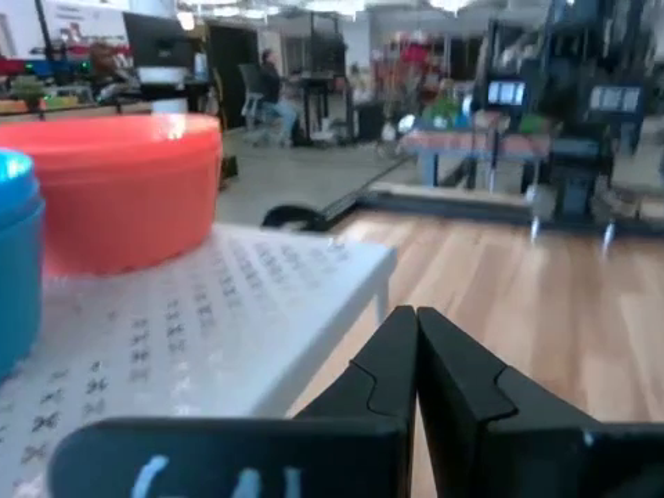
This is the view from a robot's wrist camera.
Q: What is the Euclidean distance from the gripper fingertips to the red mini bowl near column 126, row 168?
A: Approx. 15.9 cm
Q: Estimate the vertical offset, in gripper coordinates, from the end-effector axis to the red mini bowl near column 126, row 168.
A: Up by 2.4 cm
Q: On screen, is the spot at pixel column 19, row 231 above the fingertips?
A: Yes
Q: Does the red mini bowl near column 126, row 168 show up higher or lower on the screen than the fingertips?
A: Higher
